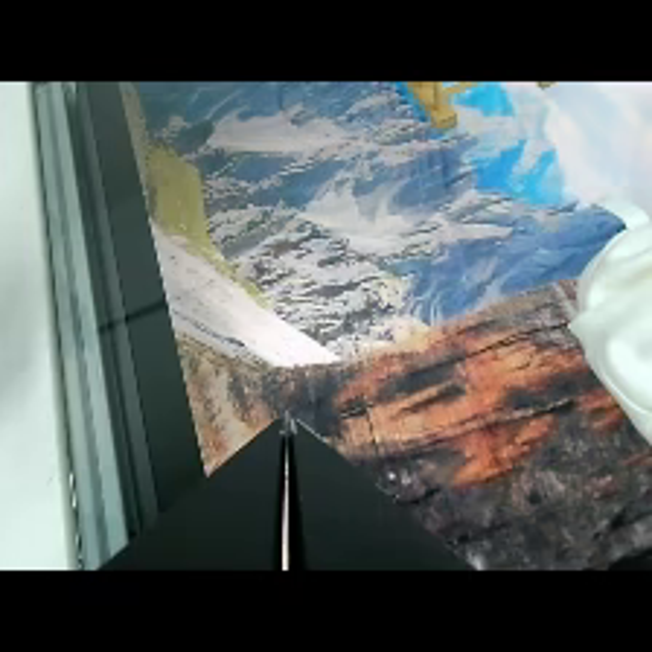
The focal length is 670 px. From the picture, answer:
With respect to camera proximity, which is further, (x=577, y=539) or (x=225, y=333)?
(x=225, y=333)

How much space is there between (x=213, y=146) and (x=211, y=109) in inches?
2.68

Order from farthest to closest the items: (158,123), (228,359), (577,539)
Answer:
(158,123), (228,359), (577,539)

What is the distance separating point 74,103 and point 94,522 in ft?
2.674

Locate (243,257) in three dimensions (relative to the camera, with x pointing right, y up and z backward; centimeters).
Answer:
(-3.8, 9.5, -62.4)

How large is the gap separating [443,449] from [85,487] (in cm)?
29.3

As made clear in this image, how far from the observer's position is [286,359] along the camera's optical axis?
540 millimetres

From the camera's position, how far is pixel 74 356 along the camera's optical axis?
63.0cm

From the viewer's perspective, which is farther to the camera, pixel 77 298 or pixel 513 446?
pixel 77 298

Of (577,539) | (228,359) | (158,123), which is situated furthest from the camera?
(158,123)

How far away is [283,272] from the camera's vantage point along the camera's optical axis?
1.968ft

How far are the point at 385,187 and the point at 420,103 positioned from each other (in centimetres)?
11.3

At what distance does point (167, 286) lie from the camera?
622 mm

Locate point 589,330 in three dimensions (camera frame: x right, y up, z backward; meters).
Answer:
(0.206, 0.020, -0.450)

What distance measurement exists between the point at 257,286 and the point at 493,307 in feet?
0.664

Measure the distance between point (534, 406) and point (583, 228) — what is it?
0.552 feet

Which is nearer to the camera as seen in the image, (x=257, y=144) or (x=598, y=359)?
(x=598, y=359)

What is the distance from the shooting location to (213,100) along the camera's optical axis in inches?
30.50

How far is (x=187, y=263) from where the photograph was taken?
2.092ft

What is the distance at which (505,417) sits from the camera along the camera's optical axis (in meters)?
0.466

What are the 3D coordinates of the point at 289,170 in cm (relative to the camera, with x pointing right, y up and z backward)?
(0.6, 19.2, -67.6)

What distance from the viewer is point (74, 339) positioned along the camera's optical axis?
643 millimetres

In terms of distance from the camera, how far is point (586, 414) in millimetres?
449
